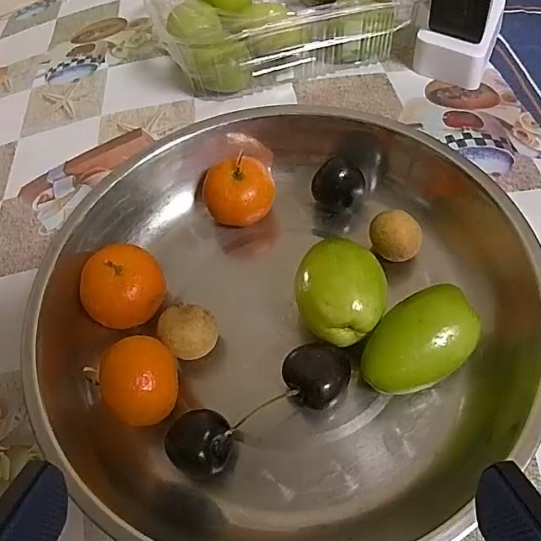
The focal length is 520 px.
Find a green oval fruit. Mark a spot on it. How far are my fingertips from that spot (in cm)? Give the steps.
Where the fingertips would meet: at (271, 464), depth ≈ 12.9 cm
Green oval fruit: at (426, 333), depth ≈ 19.4 cm
Ahead = object depth - fingertip depth = 19.4 - 12.9 = 6.5 cm
Right of the fingertips ≈ 6.1 cm
Down from the fingertips ≈ -3.2 cm
Total distance = sqrt(ahead^2 + right^2 + down^2) = sqrt(6.5^2 + 6.1^2 + (-3.2)^2) = 9.5 cm
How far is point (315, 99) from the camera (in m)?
0.31
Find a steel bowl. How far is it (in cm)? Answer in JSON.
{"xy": [361, 489], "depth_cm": 20.1}
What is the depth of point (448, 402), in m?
0.21
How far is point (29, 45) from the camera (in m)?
0.40
